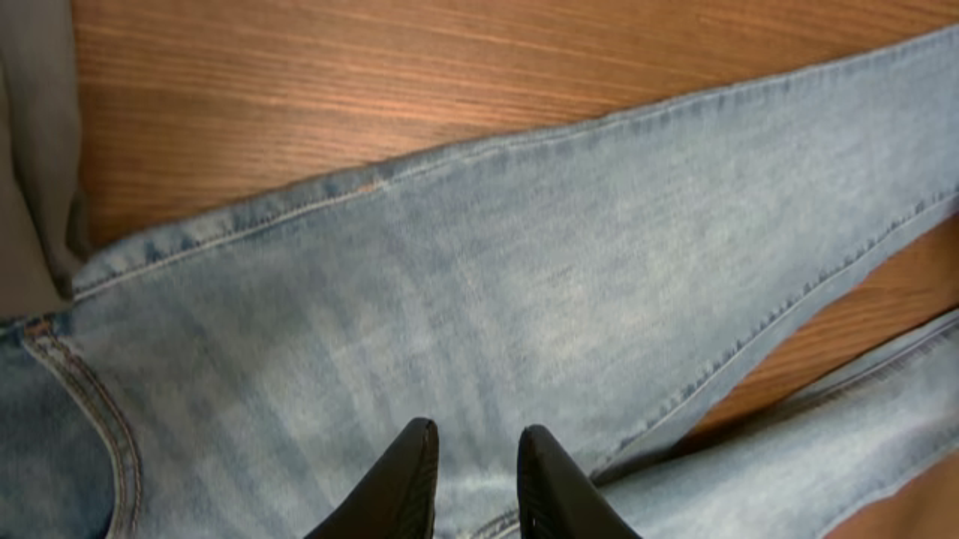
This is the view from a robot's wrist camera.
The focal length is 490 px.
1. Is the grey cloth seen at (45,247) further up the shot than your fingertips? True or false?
True
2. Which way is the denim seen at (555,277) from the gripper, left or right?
Right
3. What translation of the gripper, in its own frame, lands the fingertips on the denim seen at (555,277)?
0.043 metres to the right, then 0.057 metres down, then 0.184 metres forward
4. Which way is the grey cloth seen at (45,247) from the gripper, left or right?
Left
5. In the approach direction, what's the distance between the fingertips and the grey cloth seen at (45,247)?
~0.087 metres
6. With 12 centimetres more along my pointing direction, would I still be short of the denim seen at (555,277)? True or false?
True
